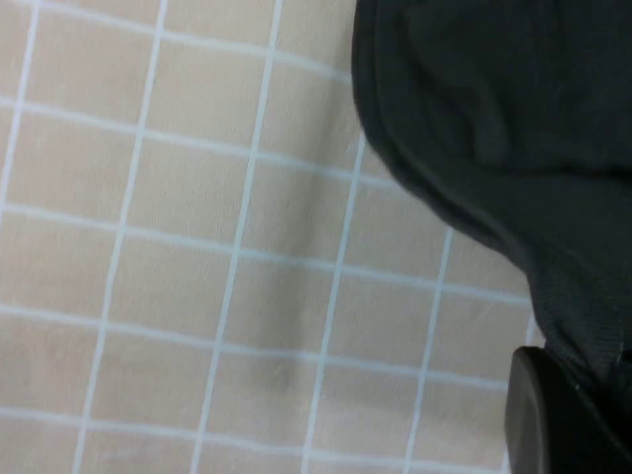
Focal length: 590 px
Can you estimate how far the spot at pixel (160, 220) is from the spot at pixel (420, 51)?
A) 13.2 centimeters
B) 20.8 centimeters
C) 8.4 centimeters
A) 13.2 centimeters
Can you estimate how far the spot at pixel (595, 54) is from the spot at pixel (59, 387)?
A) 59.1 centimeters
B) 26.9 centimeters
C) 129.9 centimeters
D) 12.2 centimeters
B) 26.9 centimeters
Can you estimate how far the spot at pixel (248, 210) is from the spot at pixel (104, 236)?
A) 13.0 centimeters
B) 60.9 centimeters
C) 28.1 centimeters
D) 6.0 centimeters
D) 6.0 centimeters
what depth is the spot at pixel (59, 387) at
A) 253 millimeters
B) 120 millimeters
A) 253 millimeters
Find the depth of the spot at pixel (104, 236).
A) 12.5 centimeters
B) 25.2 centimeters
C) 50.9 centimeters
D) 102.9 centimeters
B) 25.2 centimeters
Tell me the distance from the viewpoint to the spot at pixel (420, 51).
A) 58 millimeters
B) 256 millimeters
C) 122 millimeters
B) 256 millimeters
